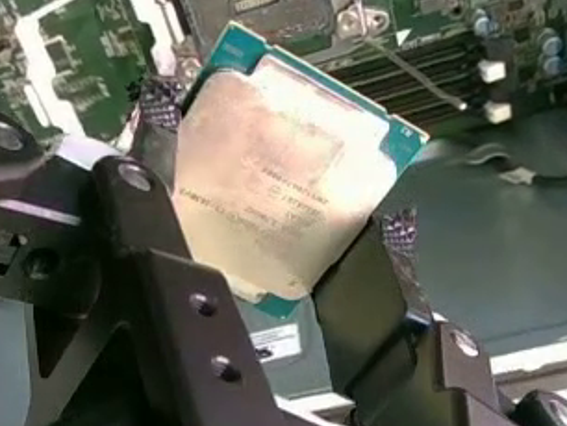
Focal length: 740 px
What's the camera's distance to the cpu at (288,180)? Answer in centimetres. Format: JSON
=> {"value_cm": 14.1}
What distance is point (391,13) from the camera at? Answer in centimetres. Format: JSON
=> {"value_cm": 31.6}
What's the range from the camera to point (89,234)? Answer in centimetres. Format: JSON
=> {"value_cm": 10.8}
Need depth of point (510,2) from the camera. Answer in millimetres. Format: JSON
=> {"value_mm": 318}
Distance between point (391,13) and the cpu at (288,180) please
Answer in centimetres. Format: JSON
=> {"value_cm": 19.5}
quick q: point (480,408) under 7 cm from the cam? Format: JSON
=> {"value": false}
